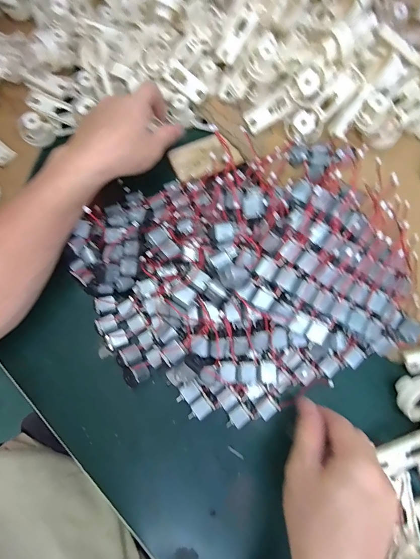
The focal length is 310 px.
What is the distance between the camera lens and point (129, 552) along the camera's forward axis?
36.9cm

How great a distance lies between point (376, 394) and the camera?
13.40 inches

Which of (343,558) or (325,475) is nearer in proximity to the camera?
(343,558)

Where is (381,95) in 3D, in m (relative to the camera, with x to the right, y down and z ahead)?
(0.182, -0.195, 0.332)

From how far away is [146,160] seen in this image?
12.67 inches

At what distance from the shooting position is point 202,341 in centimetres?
29.1

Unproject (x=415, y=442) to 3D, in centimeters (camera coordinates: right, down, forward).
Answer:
(18.8, 15.0, 28.8)

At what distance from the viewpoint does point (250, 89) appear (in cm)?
38.3

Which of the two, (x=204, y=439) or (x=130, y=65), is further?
(x=130, y=65)

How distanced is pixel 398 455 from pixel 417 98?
374 mm

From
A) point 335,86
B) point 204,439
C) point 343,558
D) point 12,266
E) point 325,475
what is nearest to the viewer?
point 343,558

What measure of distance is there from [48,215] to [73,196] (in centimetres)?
2.8

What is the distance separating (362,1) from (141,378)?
1.508 ft

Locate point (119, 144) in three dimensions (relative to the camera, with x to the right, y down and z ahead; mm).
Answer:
(-83, -125, 290)

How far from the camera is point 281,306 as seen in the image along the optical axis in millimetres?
283

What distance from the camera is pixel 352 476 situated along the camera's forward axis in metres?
0.215

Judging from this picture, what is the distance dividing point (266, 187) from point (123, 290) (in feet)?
0.594

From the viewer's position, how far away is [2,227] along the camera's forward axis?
271mm

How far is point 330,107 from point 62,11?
13.16 inches

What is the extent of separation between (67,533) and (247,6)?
0.607 m

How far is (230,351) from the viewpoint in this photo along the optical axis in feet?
0.980

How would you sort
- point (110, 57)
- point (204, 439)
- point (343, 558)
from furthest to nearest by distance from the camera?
point (110, 57) > point (204, 439) > point (343, 558)

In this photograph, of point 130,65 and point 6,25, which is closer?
point 130,65
